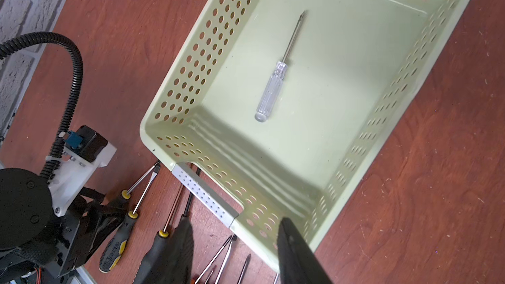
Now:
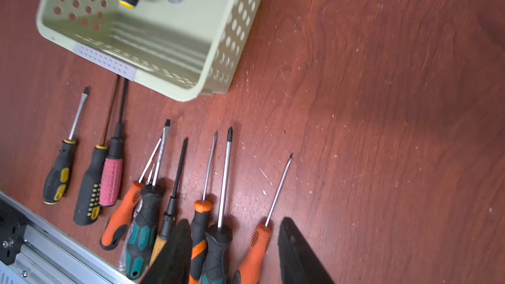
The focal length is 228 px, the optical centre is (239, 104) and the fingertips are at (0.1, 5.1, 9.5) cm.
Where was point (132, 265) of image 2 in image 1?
out of view
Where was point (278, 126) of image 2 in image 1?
[349, 281]
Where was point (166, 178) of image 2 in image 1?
out of view
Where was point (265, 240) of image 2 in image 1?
out of view
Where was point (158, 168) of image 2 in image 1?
[219, 277]
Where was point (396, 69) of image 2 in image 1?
[491, 273]
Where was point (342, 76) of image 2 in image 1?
[428, 257]
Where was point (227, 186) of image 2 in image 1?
out of view
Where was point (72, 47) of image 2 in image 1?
[170, 166]
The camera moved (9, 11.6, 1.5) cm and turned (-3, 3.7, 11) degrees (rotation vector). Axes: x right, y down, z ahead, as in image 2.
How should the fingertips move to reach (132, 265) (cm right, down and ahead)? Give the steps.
Same point in image 1: out of view, so can't triangulate
Depth by eye ≈ 26.1 cm
Right of the camera ≈ -12.3 cm
Down from the camera ≈ 17.3 cm
Offset = (right, down, depth) − fingertips = (-12.3, 17.3, 26.1) − (0.1, 5.1, 9.5) = (-12.4, 12.2, 16.6) cm
Between the fingers? no
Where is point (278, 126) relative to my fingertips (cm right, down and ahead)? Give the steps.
Same point in image 1: (349, 281)
Lens distortion: small, but non-square pixels can throw off triangulation
Depth by eye ≈ 24.0 cm
Right of the camera = (x − centre x) × depth ÷ focal length = (278 − 239) × 24.0 ÷ 228 = 4.1 cm
Down from the camera = (y − centre y) × depth ÷ focal length = (126 − 104) × 24.0 ÷ 228 = 2.3 cm
Offset = (right, down, depth) − fingertips = (4.1, 2.3, 24.0) − (0.1, 5.1, 9.5) = (4.0, -2.8, 14.5) cm
Between the fingers? no
